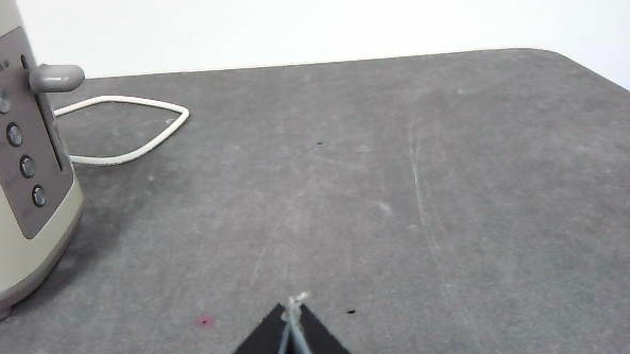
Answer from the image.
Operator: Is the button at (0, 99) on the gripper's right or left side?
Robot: left
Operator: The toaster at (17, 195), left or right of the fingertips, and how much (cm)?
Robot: left by 16.5
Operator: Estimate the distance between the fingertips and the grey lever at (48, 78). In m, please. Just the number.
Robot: 0.248
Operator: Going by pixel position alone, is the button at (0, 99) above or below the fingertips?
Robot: above
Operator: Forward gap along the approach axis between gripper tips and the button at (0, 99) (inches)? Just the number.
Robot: 6.4
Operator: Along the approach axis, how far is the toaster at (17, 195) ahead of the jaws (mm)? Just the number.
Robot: 155
